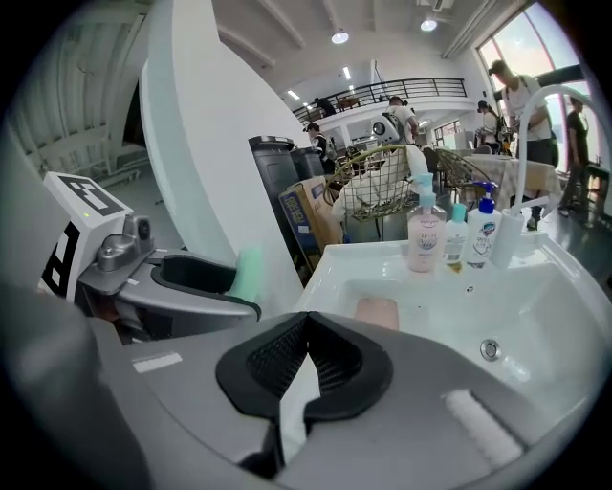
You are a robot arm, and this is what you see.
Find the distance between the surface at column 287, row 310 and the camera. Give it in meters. 0.602
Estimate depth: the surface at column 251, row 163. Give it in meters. 0.469
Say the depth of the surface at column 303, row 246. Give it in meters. 0.904
